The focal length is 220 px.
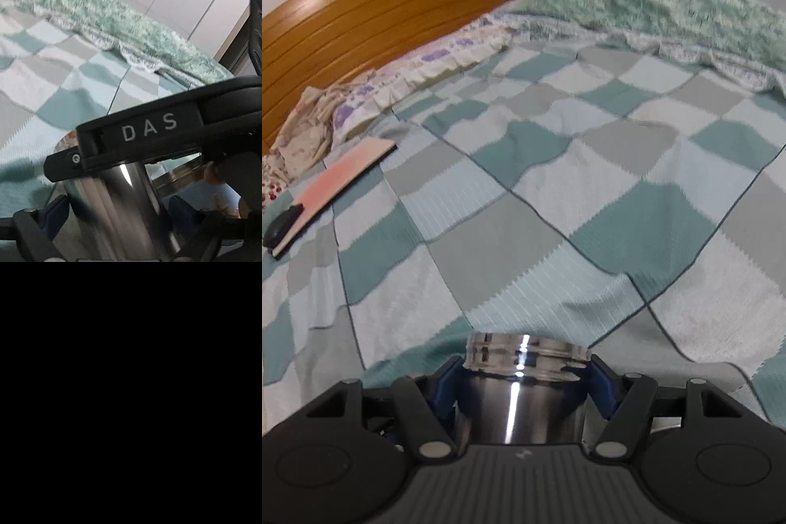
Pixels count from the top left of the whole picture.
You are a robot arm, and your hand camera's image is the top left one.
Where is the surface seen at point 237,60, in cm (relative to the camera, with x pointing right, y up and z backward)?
(159.8, 108.0, -294.6)

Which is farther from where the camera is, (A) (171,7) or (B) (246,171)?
(A) (171,7)

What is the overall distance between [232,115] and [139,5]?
6.216 ft

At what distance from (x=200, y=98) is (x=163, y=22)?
1.890 metres

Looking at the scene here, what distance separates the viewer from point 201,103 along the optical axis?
0.071m

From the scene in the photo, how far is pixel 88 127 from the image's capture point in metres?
0.078

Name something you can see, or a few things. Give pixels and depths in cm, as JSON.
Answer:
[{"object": "fluffy green throw", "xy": [106, 15], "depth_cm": 77.8}, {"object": "cup", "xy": [118, 208], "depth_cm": 10.7}]

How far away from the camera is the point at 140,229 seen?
105 millimetres

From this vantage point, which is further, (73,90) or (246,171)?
(73,90)

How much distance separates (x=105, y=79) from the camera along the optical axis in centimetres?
45.1

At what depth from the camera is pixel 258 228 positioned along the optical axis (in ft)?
0.249

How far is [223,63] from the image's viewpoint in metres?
3.184

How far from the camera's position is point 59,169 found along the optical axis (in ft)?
0.370

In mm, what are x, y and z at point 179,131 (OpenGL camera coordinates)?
(16, 0, -70)

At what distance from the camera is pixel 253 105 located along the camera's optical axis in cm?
6.6

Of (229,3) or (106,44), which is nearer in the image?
(106,44)

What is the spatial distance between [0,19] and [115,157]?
56.0 centimetres

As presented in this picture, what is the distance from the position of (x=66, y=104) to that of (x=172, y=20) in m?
1.714
